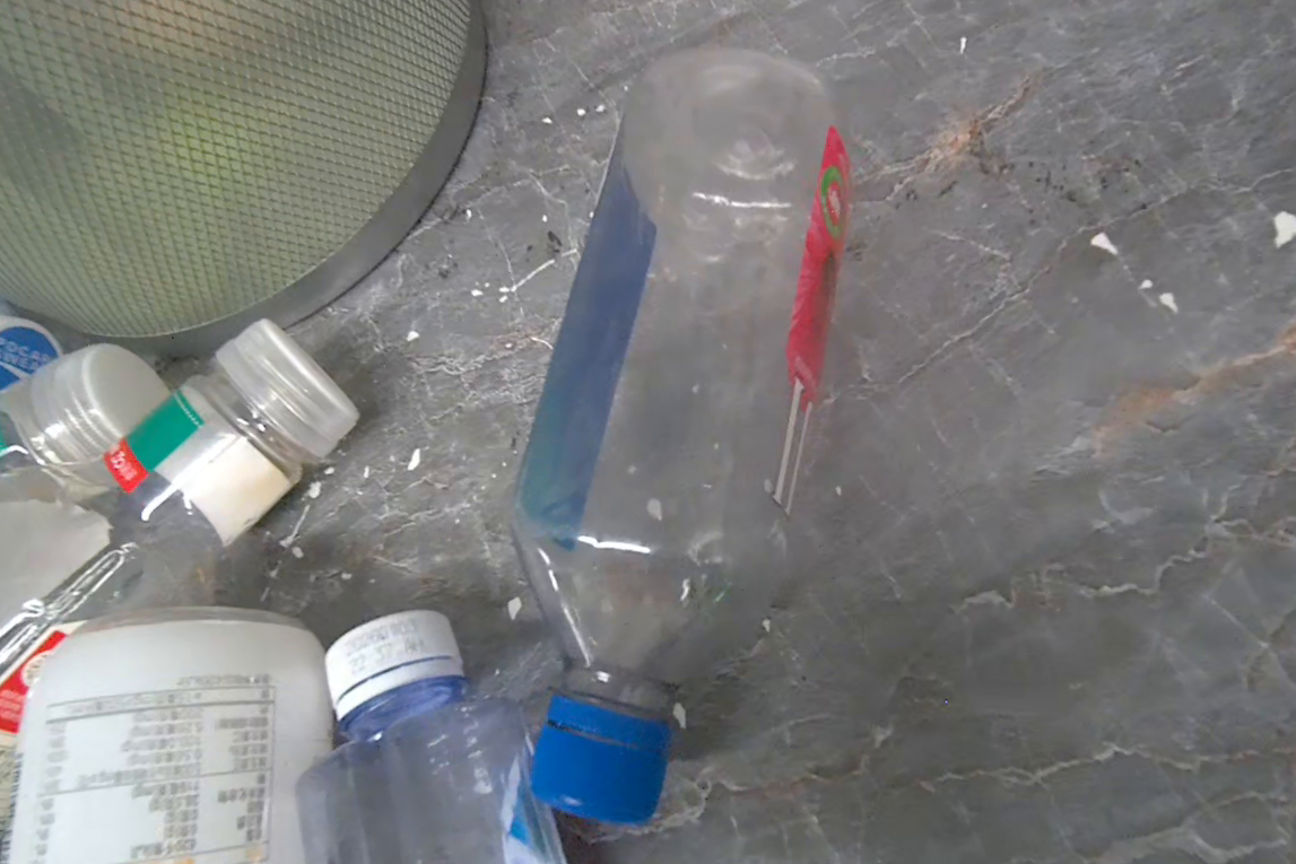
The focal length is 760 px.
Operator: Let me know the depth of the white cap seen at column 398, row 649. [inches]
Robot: 7.3
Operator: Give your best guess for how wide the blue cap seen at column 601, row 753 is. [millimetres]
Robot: 28
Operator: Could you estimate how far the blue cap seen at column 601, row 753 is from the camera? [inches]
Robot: 6.5
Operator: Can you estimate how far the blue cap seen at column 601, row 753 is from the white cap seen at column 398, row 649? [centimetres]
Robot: 5.9
